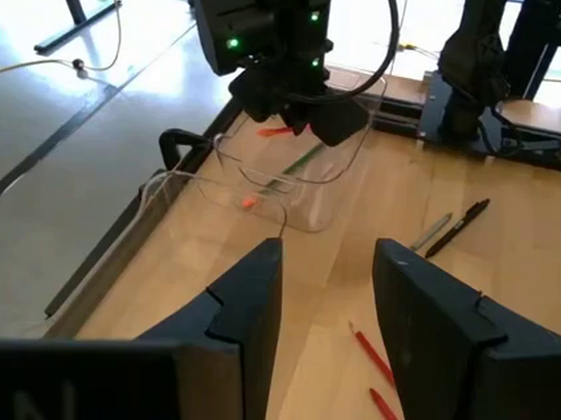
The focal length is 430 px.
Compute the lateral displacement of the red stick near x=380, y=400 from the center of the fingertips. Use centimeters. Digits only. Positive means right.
+7.8
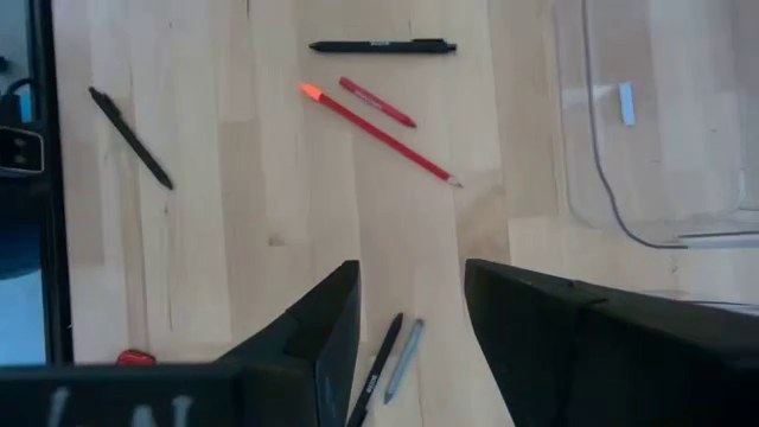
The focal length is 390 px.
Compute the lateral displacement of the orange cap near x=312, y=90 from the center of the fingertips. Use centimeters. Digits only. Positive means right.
-7.7
